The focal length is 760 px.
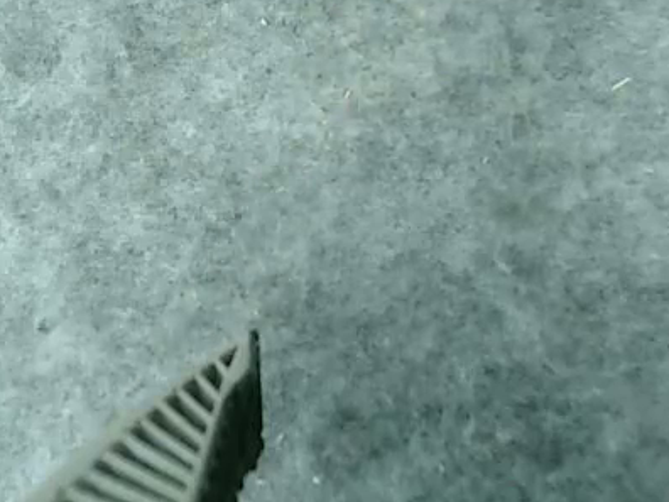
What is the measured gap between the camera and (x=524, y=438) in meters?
0.143

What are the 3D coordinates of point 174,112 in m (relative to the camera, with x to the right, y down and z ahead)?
(-0.036, -0.032, 0.173)

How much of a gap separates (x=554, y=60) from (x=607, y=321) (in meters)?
0.056

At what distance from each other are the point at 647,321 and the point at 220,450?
87 mm

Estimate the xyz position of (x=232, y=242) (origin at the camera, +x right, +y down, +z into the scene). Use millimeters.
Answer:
(-22, -2, 163)

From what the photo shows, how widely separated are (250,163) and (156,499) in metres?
0.091

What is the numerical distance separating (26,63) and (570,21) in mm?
127

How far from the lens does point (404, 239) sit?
0.512 feet

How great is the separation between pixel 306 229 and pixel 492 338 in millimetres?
44

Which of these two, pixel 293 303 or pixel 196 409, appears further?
pixel 293 303

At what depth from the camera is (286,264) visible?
160mm

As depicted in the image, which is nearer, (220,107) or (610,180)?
(610,180)

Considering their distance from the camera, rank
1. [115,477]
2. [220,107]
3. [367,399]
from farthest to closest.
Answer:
[220,107] → [367,399] → [115,477]

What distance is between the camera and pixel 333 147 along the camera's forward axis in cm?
16.4

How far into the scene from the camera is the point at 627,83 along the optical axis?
0.155m

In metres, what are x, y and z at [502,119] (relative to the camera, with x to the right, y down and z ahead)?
(0.035, -0.028, 0.158)

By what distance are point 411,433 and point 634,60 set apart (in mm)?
88

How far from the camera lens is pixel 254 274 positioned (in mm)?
161

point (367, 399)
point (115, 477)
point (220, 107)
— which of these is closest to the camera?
point (115, 477)

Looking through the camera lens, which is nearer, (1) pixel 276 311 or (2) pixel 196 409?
(2) pixel 196 409

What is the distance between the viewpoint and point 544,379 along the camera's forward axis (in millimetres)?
144

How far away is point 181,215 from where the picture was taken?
0.167 m

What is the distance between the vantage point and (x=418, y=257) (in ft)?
0.507
